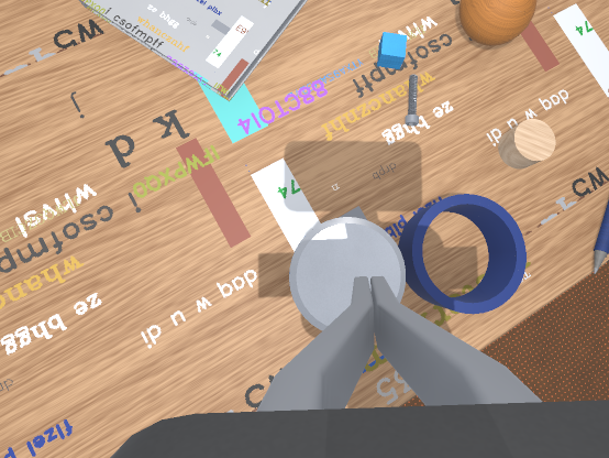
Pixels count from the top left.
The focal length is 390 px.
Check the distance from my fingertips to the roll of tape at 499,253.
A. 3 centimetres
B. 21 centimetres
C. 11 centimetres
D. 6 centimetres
B
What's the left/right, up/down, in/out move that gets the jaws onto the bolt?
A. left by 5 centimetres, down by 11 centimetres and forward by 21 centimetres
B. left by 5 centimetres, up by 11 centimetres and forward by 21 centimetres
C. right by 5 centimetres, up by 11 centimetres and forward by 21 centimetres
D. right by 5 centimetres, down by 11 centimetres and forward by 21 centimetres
C
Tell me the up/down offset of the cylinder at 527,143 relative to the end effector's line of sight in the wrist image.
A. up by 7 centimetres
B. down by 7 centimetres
A
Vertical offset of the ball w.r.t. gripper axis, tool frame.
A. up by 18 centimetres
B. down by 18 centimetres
A
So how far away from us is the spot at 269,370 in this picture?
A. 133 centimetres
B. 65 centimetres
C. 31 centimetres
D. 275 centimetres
C
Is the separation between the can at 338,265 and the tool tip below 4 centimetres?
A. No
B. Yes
A
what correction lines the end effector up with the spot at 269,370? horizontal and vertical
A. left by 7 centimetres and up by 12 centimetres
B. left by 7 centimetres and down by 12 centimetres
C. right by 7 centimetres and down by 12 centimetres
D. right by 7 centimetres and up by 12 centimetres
B
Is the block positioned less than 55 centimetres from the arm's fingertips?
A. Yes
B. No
A
